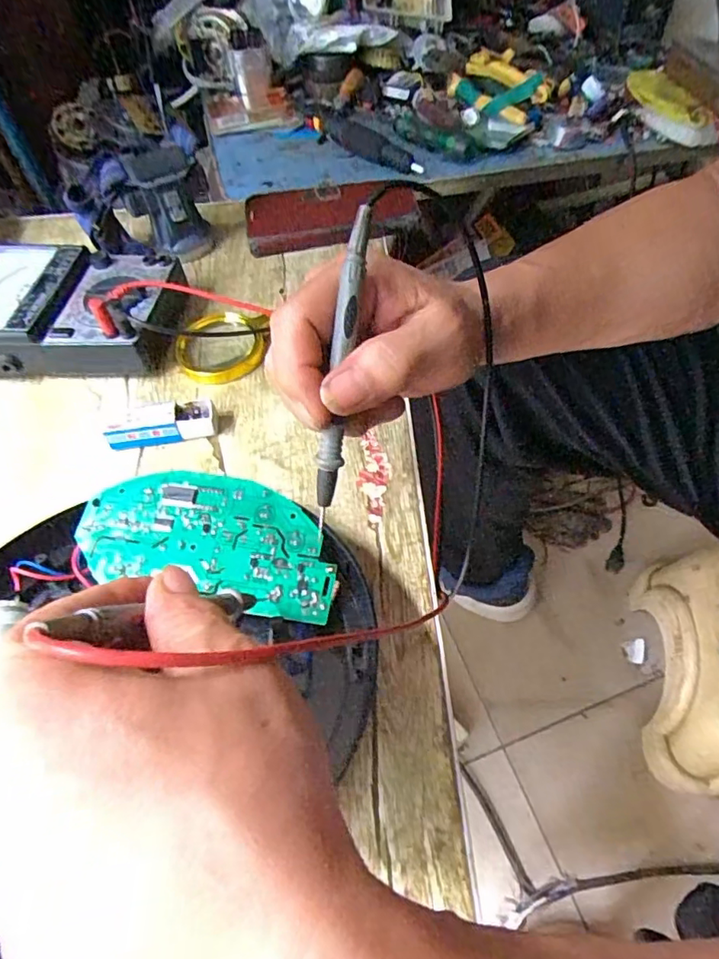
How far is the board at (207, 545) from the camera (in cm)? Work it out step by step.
Edges: (76, 527), (338, 581)
Physical span ≈ 14.8 cm
Apparent span = √((338 − 76)² + (581 − 527)²) = 268 px
Focal length ≈ 550 px
Depth = focal length × physical span ÷ apparent span = 550 × 14.8 ÷ 268 = 30.4 cm
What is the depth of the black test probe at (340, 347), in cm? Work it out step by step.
Edges: (360, 206), (321, 529)
Physical span ≈ 14.3 cm
Apparent span = √((360 − 321)² + (529 − 206)²) = 325 px
Depth = focal length × physical span ÷ apparent span = 550 × 14.3 ÷ 325 = 24.2 cm
